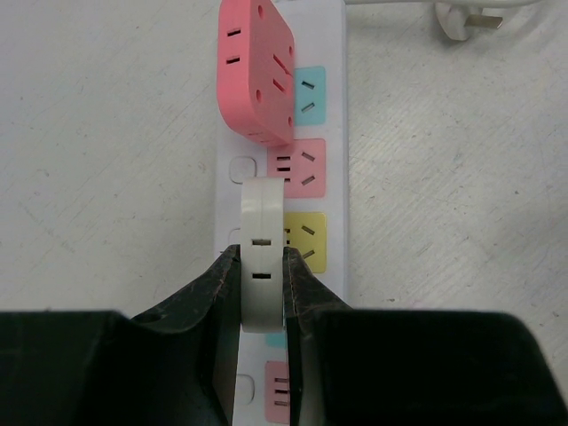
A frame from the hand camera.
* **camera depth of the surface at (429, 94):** 21.6 cm
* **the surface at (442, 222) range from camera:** 21.0 cm
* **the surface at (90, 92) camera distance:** 26.4 cm
